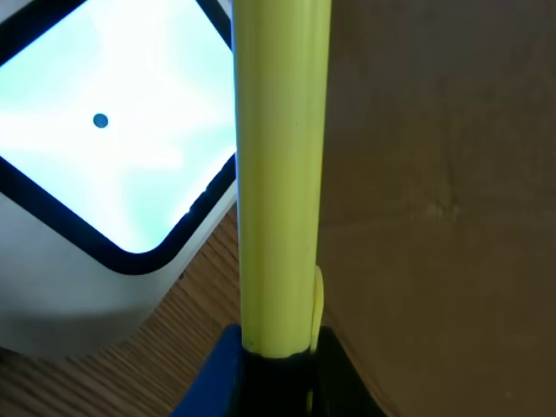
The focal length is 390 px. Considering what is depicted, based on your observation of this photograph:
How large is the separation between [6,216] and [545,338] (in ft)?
0.92

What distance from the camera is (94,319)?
113 millimetres

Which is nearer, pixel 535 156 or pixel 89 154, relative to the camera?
pixel 89 154

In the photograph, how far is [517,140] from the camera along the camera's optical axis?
16.7cm

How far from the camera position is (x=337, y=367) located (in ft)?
0.22

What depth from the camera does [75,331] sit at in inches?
4.45

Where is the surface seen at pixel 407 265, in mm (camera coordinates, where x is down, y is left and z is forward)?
(37, -83, 244)

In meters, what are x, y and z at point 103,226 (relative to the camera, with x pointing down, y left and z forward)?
(0.005, 0.049, 0.109)

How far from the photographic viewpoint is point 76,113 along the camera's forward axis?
103mm

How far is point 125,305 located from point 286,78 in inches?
3.54

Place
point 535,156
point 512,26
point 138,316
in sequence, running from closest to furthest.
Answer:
1. point 138,316
2. point 512,26
3. point 535,156

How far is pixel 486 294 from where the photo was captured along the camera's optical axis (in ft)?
0.76

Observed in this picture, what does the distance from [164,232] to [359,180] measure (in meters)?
0.13

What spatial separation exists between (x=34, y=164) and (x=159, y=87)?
4.1 cm

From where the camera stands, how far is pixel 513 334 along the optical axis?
24.1 centimetres

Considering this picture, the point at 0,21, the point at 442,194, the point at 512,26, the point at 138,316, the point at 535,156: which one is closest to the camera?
the point at 0,21

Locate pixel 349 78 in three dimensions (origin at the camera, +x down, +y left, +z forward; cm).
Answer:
(-6.2, -3.4, 18.4)

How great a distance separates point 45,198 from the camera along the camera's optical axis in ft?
0.33

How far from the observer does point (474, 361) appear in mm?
275

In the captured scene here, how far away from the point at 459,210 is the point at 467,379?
0.17 meters

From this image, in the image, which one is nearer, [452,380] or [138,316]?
[138,316]

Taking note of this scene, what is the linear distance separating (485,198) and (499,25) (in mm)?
83

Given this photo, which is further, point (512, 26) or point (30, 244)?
point (512, 26)
